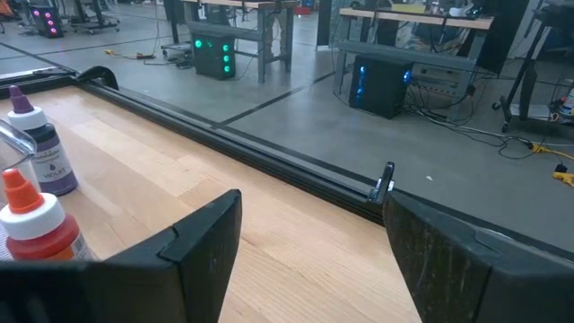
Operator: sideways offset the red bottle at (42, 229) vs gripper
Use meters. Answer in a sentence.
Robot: Compared with the fingertips, the red bottle at (42, 229) sits off to the side by 0.155 m to the left.
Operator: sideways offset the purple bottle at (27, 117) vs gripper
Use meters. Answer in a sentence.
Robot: Compared with the fingertips, the purple bottle at (27, 117) sits off to the side by 0.266 m to the left.
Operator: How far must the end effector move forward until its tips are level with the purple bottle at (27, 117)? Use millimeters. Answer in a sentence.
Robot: Moving straight along its axis, the tool tip reaches the level of the purple bottle at (27, 117) after 182 mm.
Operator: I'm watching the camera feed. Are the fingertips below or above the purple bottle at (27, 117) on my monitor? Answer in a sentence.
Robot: The fingertips appear below the purple bottle at (27, 117) in the image.
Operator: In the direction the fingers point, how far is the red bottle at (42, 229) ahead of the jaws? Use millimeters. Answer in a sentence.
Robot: Along the tool axis, the red bottle at (42, 229) sits beyond the tool tip by 48 mm.
